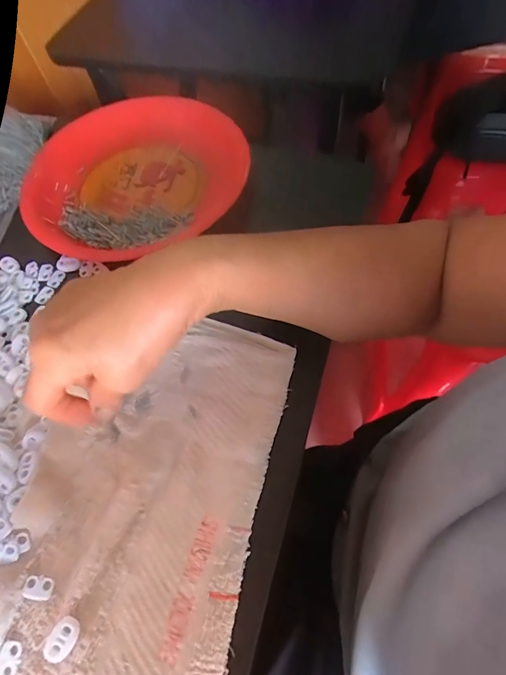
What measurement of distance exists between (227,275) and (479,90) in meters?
0.896

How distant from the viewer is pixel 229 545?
0.803 feet

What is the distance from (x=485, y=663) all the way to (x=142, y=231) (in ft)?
1.259

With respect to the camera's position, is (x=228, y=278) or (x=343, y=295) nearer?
(x=228, y=278)

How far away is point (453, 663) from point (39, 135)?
22.89 inches

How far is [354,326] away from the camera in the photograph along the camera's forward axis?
290mm

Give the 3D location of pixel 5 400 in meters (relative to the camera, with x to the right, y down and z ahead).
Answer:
(-0.184, 0.047, 0.292)

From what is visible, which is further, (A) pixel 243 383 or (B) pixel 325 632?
(B) pixel 325 632

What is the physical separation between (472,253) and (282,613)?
15.06 inches

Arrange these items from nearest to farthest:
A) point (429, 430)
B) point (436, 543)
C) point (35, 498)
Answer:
point (436, 543), point (35, 498), point (429, 430)

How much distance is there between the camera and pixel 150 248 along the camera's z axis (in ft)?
1.166

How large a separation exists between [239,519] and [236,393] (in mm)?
87

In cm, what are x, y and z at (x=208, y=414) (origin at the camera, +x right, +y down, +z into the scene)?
(-3.3, 5.7, 29.0)

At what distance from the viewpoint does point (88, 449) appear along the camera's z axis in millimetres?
287

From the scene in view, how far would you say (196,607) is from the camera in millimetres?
233

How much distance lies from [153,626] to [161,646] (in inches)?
0.43

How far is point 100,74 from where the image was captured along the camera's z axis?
22.02 inches

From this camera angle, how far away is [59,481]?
0.895ft

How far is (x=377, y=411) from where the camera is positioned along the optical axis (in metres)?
0.932

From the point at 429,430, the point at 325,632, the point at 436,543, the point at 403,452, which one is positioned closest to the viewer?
the point at 436,543

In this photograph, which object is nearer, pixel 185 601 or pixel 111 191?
pixel 185 601

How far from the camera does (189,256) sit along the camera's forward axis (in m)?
0.226

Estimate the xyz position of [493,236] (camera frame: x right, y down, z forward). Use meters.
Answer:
(0.171, -0.072, 0.280)
